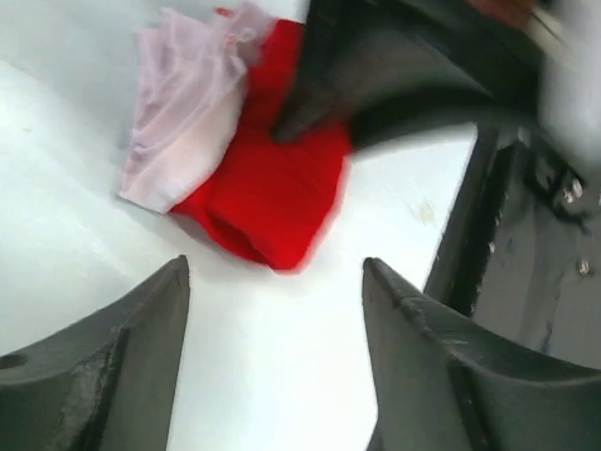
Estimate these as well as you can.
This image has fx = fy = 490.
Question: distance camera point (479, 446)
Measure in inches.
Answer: Somewhere near 2.5 in.

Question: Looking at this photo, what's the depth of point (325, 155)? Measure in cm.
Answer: Its depth is about 20.9 cm.

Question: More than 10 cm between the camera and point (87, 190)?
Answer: yes

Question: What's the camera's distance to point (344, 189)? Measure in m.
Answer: Looks like 0.269 m.

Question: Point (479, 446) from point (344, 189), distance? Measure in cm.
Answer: Approximately 21.0 cm.

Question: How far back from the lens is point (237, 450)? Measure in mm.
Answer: Roughly 201 mm.

